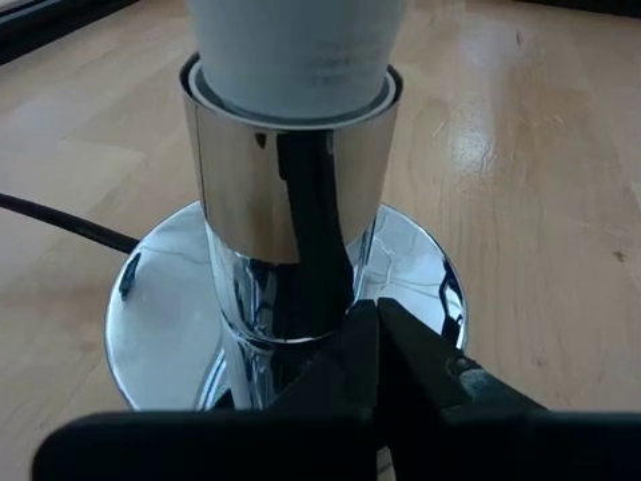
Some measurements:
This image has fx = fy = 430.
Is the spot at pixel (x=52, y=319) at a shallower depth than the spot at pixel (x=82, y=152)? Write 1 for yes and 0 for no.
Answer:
1
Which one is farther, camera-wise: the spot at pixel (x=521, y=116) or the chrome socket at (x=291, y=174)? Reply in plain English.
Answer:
Between the spot at pixel (x=521, y=116) and the chrome socket at (x=291, y=174), the more distant from the lens is the spot at pixel (x=521, y=116).
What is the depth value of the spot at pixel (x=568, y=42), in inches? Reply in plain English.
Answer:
The spot at pixel (x=568, y=42) appears at a camera distance of 15.3 inches.
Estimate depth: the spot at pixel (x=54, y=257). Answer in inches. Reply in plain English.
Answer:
The spot at pixel (x=54, y=257) sits 7.5 inches from the camera.
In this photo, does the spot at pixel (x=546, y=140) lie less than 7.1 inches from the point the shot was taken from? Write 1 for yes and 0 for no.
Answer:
0
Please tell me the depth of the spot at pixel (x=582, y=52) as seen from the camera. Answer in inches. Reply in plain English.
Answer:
From the viewpoint of this photo, the spot at pixel (x=582, y=52) is 14.7 inches away.
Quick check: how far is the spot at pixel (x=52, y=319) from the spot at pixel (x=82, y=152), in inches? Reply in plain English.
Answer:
The spot at pixel (x=82, y=152) lies at a distance from the spot at pixel (x=52, y=319) of about 4.6 inches.
